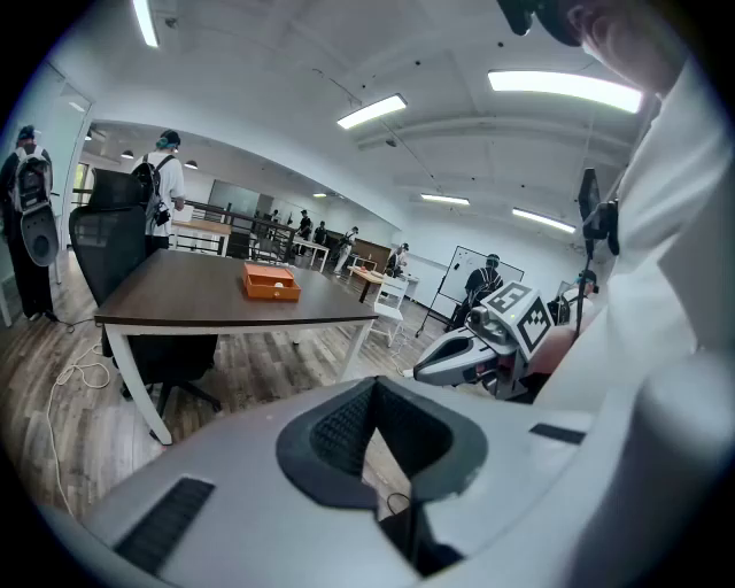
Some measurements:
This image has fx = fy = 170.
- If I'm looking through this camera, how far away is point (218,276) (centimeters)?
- 70.6 cm from the camera.
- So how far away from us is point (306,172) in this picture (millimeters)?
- 3290 mm, roughly.
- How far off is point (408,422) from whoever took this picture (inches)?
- That's 2.9 in.
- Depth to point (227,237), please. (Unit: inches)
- Roughly 79.0 in from the viewpoint.
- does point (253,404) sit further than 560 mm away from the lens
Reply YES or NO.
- YES
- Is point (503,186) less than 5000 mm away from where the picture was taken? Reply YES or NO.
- YES
